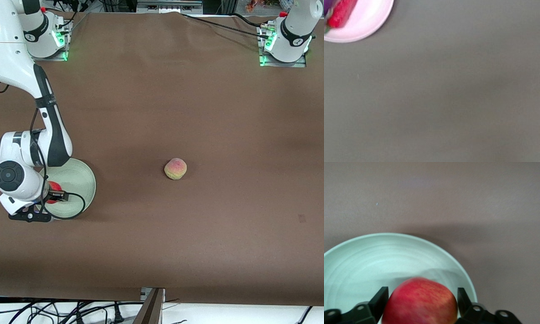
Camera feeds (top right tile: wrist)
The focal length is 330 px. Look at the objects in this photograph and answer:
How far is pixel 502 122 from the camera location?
0.665m

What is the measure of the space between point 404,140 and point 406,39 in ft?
0.701

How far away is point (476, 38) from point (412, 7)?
0.434 ft

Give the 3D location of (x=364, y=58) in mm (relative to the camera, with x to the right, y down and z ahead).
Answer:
(-127, -42, 635)

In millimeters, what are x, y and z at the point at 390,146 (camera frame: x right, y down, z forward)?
(-86, 139, 690)

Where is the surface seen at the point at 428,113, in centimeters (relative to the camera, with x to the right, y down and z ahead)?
(-0.6, 6.6, 66.4)

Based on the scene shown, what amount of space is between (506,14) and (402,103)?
10.54 inches

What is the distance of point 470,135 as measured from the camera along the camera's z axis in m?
0.676

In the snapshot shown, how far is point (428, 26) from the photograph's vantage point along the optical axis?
2.003 feet

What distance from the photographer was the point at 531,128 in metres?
0.667

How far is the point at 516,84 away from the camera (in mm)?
638

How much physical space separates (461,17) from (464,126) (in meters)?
0.224

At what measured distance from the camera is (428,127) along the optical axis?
0.674 metres

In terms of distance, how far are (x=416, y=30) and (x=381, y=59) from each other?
0.089 meters

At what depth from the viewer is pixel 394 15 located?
0.607 meters

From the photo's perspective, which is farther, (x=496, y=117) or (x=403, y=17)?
(x=496, y=117)

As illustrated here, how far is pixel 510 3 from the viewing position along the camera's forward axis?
591mm

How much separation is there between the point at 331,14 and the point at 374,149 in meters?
0.289

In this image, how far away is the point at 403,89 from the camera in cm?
65.0

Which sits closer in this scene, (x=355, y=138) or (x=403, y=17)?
(x=403, y=17)
